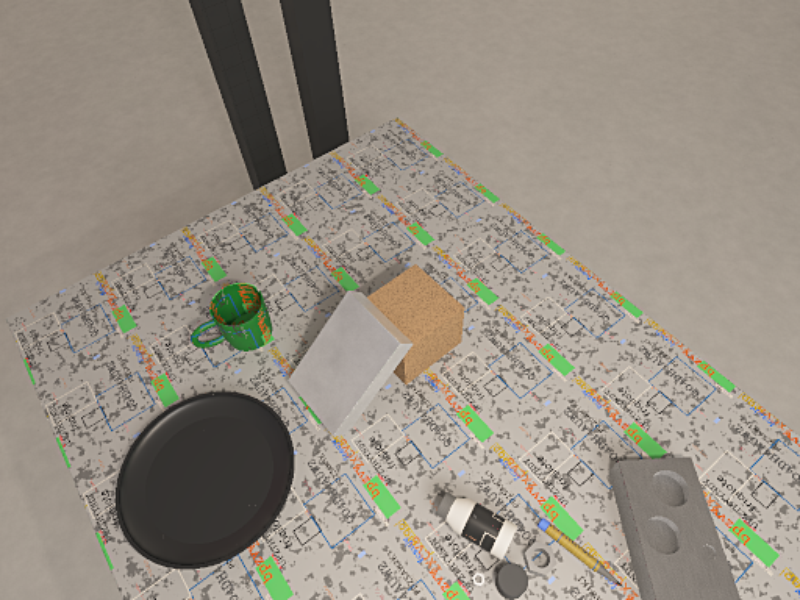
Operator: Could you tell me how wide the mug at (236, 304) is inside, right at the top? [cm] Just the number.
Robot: 7
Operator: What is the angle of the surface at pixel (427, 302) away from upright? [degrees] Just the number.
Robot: 90
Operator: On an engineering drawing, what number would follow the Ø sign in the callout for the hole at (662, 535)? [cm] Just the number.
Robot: 4
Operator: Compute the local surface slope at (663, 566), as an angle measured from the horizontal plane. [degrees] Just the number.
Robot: 0
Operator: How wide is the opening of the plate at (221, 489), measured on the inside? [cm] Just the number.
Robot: 22
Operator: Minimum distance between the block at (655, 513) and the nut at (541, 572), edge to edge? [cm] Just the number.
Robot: 9
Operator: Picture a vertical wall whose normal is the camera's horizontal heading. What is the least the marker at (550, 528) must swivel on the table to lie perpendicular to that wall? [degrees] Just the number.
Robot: 46
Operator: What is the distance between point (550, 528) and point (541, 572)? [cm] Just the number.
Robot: 5
